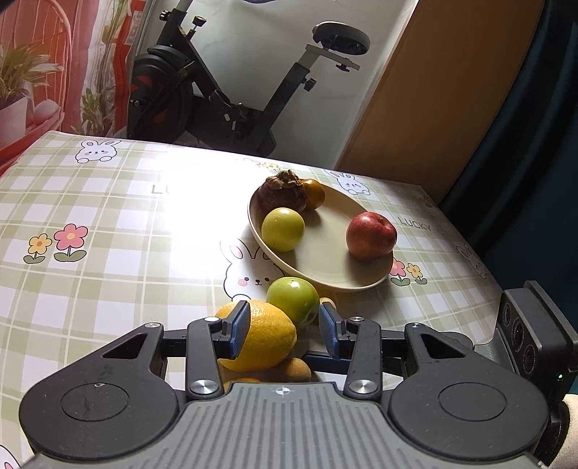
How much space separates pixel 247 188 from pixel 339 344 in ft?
1.017

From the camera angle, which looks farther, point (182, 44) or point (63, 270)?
point (182, 44)

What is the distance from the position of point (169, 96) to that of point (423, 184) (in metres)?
1.010

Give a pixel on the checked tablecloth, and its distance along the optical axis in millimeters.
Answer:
(108, 224), 252 millimeters

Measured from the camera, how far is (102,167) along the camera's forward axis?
1.019ft

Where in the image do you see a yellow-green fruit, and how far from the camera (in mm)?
[283,229], 279 mm

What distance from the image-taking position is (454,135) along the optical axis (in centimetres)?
55.4

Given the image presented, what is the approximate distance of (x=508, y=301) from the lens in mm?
138

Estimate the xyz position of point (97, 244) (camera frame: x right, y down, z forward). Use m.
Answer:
(-0.189, 0.000, 0.229)

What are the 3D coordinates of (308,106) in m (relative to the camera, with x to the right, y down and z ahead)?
(0.124, -0.669, 1.191)

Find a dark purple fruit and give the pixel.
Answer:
(282, 195)

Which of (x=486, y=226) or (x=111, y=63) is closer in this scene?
(x=486, y=226)

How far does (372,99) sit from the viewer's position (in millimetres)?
566

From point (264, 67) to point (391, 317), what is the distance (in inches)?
48.51

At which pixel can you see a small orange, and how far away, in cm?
(313, 193), 35.7 cm

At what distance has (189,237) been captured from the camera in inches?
11.03

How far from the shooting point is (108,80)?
684mm

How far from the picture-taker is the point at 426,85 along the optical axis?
499 mm

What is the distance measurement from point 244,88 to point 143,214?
1.143 m

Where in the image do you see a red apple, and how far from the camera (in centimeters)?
[371,235], 30.0 centimeters

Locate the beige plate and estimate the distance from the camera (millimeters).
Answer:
[325,253], 329 millimeters

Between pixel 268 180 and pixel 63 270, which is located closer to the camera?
pixel 63 270

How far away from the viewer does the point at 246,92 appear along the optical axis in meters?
1.170
